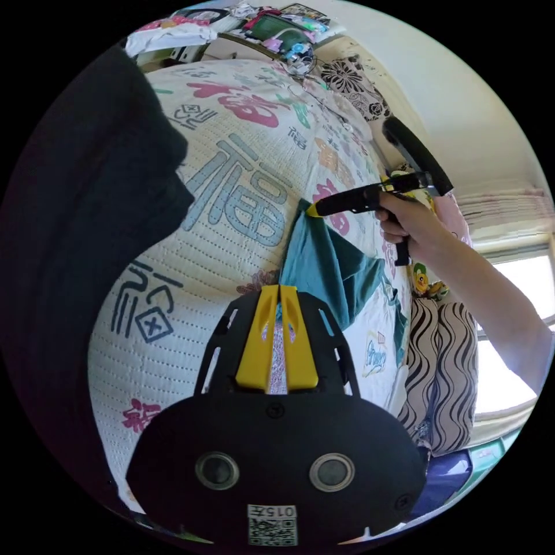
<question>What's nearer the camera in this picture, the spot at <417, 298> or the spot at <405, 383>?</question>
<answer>spot at <405, 383></answer>
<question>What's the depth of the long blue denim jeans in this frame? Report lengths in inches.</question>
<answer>no long blue denim jeans in view</answer>
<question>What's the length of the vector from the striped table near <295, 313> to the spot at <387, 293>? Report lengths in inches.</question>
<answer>no striped table in view</answer>
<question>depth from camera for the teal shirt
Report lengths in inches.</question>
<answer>9.6</answer>
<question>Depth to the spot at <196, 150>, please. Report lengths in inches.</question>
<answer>5.4</answer>
